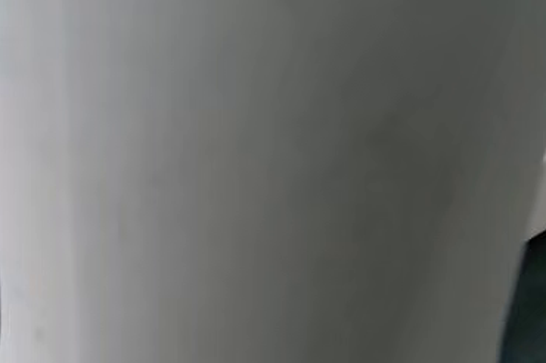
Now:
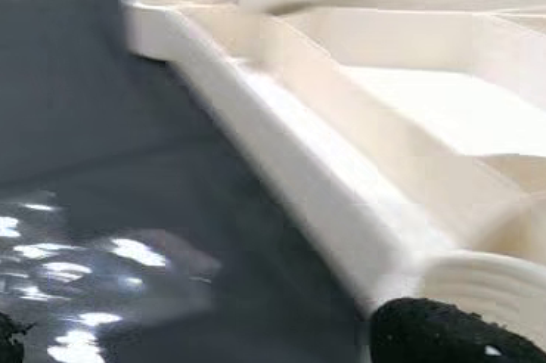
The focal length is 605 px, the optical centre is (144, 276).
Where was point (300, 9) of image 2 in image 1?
hidden
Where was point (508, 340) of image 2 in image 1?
on the gripper
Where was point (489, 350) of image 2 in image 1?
on the gripper
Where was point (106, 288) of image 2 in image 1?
out of view
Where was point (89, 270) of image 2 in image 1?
hidden
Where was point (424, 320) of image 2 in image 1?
on the gripper
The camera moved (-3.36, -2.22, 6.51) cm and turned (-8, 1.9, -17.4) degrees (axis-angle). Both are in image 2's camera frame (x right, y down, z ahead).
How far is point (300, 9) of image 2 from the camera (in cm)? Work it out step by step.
Same point in image 1: hidden, so can't triangulate
Depth ≈ 36.9 cm
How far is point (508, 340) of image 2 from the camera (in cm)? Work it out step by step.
Same point in image 1: it moves with the camera, so can't triangulate
Depth ≈ 7.5 cm
